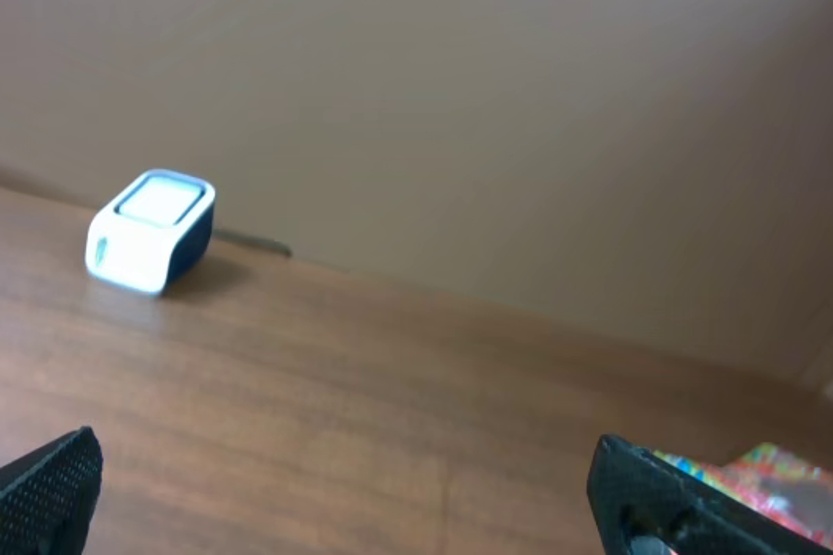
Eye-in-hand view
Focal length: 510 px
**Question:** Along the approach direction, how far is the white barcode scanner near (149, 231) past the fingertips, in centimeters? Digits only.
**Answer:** 38.3

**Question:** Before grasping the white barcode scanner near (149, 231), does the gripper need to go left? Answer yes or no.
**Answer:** yes

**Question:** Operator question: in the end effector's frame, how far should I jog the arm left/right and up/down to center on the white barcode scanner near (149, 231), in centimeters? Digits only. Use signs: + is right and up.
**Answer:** (-18.9, -9.5)

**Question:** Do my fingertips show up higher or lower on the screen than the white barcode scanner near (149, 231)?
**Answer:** lower

